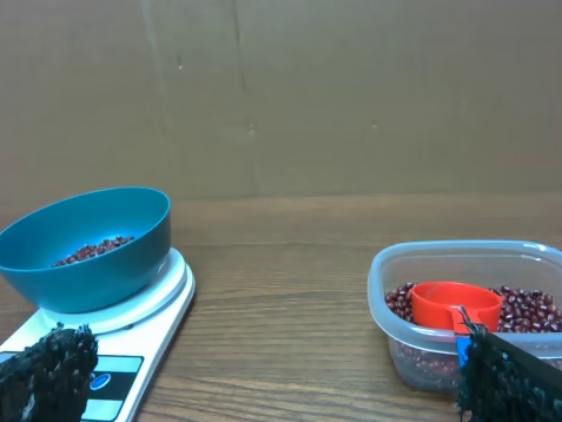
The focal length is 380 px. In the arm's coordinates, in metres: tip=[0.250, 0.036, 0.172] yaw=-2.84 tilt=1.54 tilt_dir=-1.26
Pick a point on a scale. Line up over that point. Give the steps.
Scale: pixel (134, 318)
Going straight down, the gripper lands: below the image
Offset right in the image ≈ -0.151 m
Offset up in the image ≈ 0.196 m
Image right, in the arm's axes = (cos(yaw), sin(yaw)) = (cos(-2.84), sin(-2.84)) = (-0.955, -0.297)
Image up, in the arm's axes = (-sin(yaw), cos(yaw)) = (0.297, -0.955)
Move = offset right × image right + offset up × image up = -0.151 × (-0.955, -0.297) + 0.196 × (0.297, -0.955) = (0.202, -0.142) m
Target = tip + move = (0.250, 0.036) + (0.202, -0.142) = (0.452, -0.106) m
Distance to move = √(0.202² + (-0.142)²) = 0.247 m
Already lined up (within 0.02 m)? 0.247 ≥ 0.02, so no
